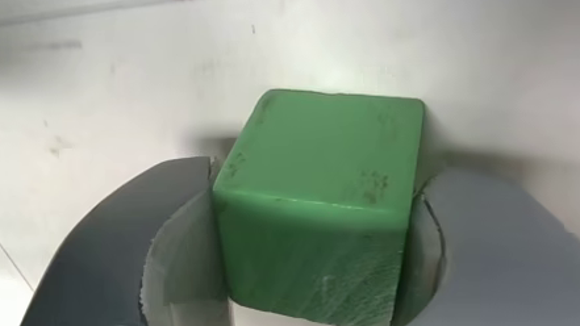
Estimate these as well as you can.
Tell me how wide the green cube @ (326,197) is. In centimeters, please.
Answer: Around 3.9 cm across.
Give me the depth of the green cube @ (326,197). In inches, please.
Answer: I'd estimate 3.9 in.
